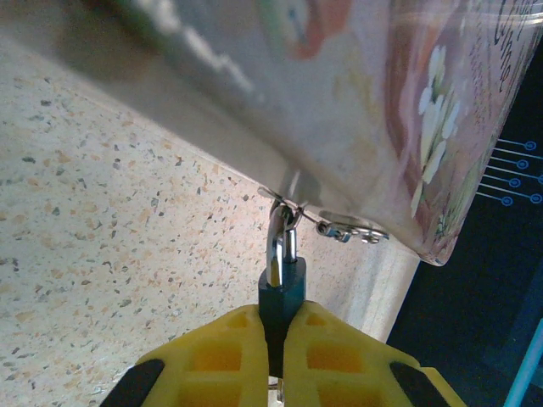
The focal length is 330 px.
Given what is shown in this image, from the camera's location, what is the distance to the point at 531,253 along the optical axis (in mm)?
580

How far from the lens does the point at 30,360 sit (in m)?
0.106

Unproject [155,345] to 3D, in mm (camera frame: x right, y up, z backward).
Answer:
(-52, -65, -149)

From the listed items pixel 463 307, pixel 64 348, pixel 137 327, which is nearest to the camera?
pixel 64 348

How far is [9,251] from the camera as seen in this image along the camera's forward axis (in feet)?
0.300

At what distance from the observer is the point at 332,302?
12.36 inches

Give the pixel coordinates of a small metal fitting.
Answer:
[346, 230]

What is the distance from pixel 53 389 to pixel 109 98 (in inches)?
4.07

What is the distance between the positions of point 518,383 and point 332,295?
0.491m

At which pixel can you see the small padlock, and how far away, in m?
[282,290], 0.080 m

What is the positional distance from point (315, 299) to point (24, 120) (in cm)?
24.1

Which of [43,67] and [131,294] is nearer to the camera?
[43,67]

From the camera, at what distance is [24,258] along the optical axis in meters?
0.095

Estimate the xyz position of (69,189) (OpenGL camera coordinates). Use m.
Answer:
(-0.061, 0.004, -0.098)

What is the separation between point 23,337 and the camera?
4.02 inches

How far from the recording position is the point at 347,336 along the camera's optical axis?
7.2 cm

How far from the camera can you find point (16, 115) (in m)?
0.083

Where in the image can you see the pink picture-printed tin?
(407, 110)

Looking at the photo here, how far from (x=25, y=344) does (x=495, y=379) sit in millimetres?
715

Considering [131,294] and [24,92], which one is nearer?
[24,92]
